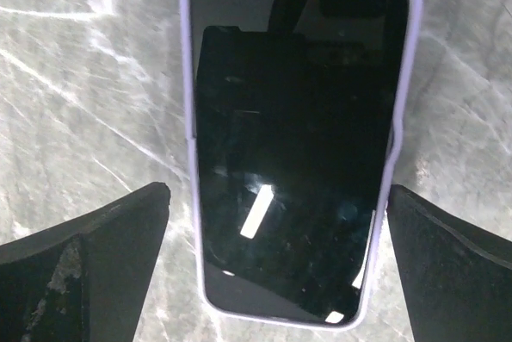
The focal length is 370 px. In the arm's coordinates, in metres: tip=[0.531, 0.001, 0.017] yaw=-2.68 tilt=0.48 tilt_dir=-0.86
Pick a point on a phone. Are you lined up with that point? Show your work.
Phone: pixel (302, 19)
Spot straight below the gripper: (275, 190)
Gap right in the image ~ 0.010 m
Gap up in the image ~ 0.065 m
Image right, in the arm's axes = (cos(yaw), sin(yaw)) = (cos(-2.68), sin(-2.68)) = (-0.895, -0.445)
Image up, in the arm's axes = (-sin(yaw), cos(yaw)) = (0.445, -0.895)
Move = gap right * image right + gap up * image up = 0.010 * (-0.895, -0.445) + 0.065 * (0.445, -0.895) = (0.020, -0.063) m
Target = tip + move = (0.531, 0.001) + (0.020, -0.063) = (0.551, -0.062) m
Distance to move = sqrt(0.020**2 + (-0.063)**2) = 0.066 m
Lined up (within 0.02 m)? 0.066 >= 0.02, so no
